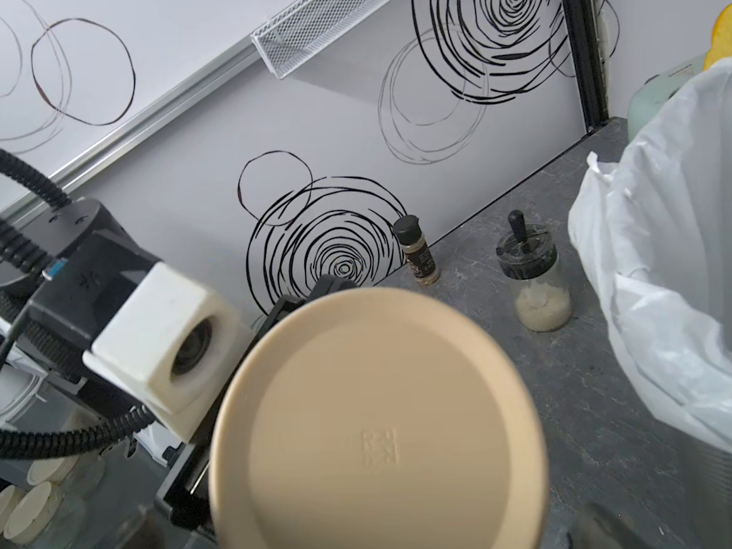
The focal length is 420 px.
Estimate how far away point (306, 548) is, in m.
0.092
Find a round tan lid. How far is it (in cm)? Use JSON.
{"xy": [378, 474], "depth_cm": 9.8}
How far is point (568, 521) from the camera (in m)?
0.372
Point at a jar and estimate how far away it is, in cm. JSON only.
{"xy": [526, 251], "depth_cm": 46.1}
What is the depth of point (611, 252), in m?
0.188
